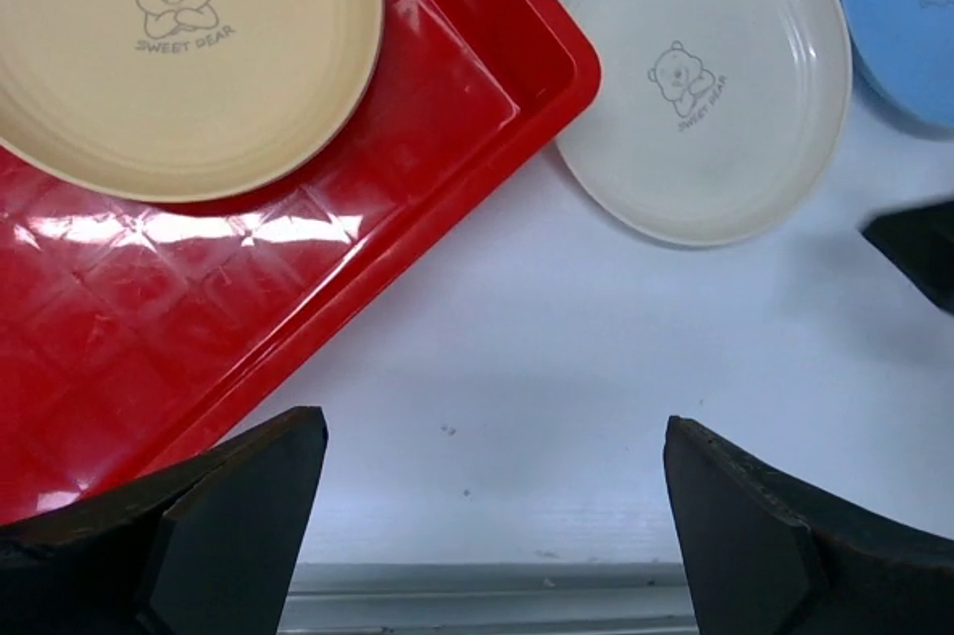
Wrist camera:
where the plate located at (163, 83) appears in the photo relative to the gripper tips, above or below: above
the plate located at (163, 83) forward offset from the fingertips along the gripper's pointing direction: 20.3 cm
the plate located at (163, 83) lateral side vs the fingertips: left
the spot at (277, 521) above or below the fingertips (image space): below
